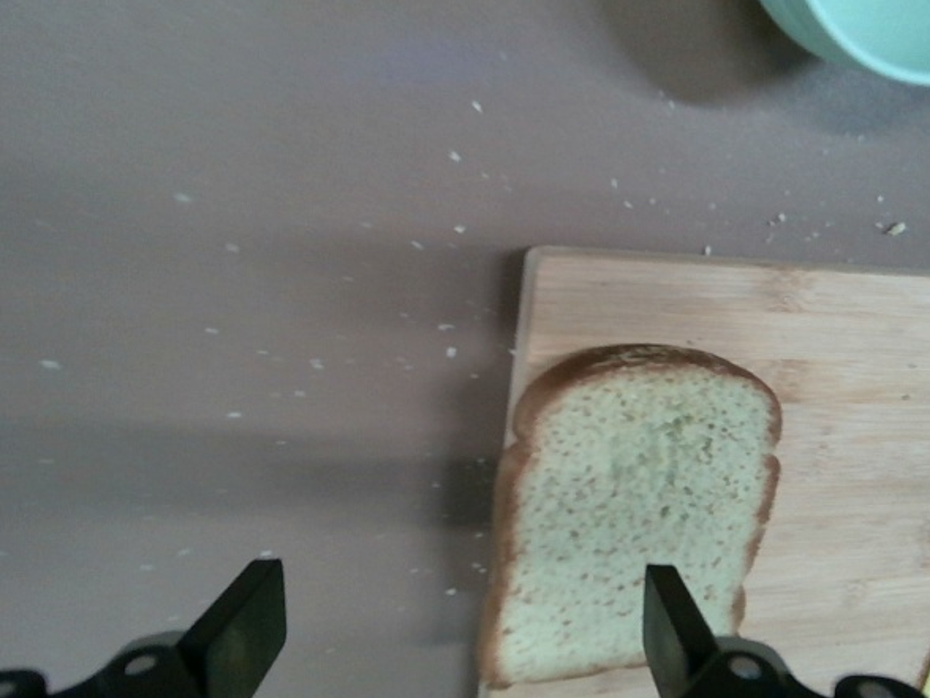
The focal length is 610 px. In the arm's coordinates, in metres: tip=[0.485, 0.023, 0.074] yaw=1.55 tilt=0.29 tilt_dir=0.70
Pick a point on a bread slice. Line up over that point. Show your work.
Bread slice: at (638, 464)
Spot straight below the gripper: (439, 443)
Gap right in the picture ≈ 0.069 m
Gap up in the picture ≈ -0.001 m
Picture right, in the arm's axes = (cos(yaw), sin(yaw)) = (cos(1.55), sin(1.55)) = (0.021, 1.000)
Picture up, in the arm's axes = (-sin(yaw), cos(yaw)) = (-1.000, 0.021)
Move = gap right · picture right + gap up · picture up = 0.069 · (0.021, 1.000) + (-0.001) · (-1.000, 0.021) = (0.002, 0.069) m
New position = tip + move = (0.485, 0.023) + (0.002, 0.069) = (0.487, 0.092) m
Length of the move = √(0.002² + 0.069²) = 0.069 m
Lined up before the move (within 0.02 m)? 0.069 ≥ 0.02, so no
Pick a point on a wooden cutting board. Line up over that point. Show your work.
Wooden cutting board: at (870, 356)
Spot straight below the gripper: (439, 443)
Gap right in the picture ≈ 0.173 m
Gap up in the picture ≈ 0.027 m
Picture right, in the arm's axes = (cos(yaw), sin(yaw)) = (cos(1.55), sin(1.55)) = (0.021, 1.000)
Picture up, in the arm's axes = (-sin(yaw), cos(yaw)) = (-1.000, 0.021)
Move = gap right · picture right + gap up · picture up = 0.173 · (0.021, 1.000) + 0.027 · (-1.000, 0.021) = (-0.023, 0.174) m
New position = tip + move = (0.485, 0.023) + (-0.023, 0.174) = (0.462, 0.197) m
Length of the move = √((-0.023)² + 0.174²) = 0.176 m
Lined up before the move (within 0.02 m)? 0.176 ≥ 0.02, so no
